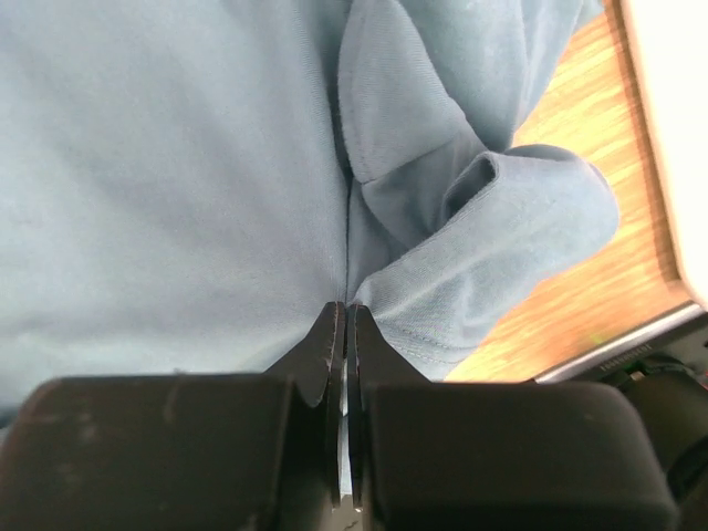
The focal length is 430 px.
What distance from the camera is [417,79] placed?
17.3 centimetres

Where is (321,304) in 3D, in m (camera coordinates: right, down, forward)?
(-0.018, 0.021, 0.229)

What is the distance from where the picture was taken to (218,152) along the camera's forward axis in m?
0.198

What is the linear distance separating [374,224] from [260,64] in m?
0.086

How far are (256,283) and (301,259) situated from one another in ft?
0.089

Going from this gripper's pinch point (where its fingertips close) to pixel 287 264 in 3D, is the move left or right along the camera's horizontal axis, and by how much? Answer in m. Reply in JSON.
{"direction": "left", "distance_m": 0.032}

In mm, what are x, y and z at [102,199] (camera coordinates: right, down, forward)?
(-119, -31, 202)

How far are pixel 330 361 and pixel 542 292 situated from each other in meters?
0.200

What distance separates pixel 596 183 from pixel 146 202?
19.5 cm

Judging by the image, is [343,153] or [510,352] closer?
[343,153]

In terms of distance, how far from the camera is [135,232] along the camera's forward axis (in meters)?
0.209

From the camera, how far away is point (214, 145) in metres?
0.197

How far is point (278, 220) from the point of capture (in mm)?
213

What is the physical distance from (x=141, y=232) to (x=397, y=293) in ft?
0.436

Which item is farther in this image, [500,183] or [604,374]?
[604,374]

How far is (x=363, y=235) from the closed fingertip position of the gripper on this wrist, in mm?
70

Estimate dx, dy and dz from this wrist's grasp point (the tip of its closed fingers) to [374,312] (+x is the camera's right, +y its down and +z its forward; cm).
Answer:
(1.0, -0.1, 0.9)

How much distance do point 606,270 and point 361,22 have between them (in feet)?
0.647

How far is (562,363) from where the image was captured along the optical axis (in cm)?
28.0

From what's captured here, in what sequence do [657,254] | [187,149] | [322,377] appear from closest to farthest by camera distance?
[322,377] < [187,149] < [657,254]

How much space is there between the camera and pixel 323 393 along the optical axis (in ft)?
0.242

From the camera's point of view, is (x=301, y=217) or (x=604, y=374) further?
(x=604, y=374)

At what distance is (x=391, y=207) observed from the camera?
0.197 metres

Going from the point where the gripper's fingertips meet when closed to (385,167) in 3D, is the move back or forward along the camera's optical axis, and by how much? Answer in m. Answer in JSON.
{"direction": "forward", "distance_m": 0.042}

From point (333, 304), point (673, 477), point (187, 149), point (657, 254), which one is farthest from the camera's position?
point (657, 254)

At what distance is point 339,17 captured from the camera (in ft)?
0.590

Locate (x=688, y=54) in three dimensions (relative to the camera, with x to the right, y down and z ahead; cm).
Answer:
(15.4, -9.7, 19.8)
